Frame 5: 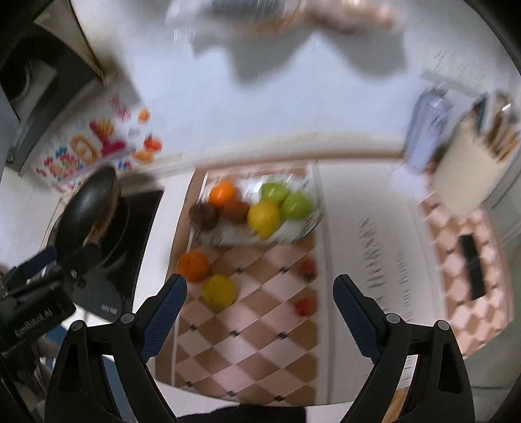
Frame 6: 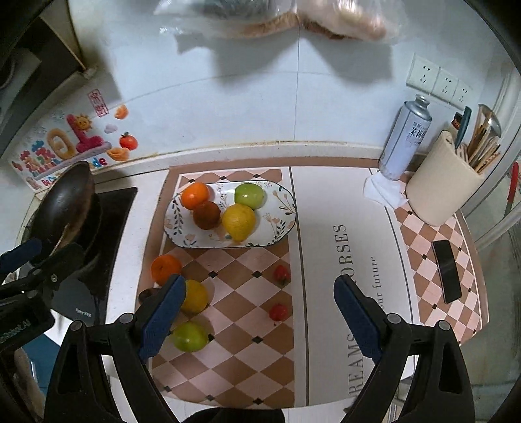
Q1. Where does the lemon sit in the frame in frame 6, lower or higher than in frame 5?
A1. higher

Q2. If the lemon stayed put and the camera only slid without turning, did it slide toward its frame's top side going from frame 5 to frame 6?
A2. no

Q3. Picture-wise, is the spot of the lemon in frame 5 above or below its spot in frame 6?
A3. below

